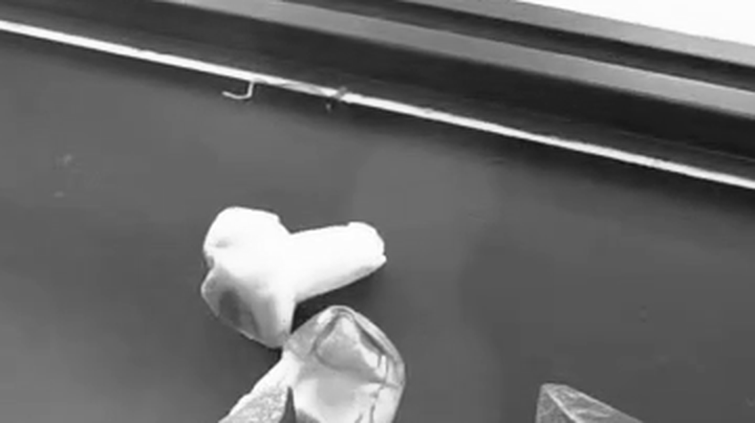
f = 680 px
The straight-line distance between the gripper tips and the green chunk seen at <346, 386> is 2.2 centimetres.
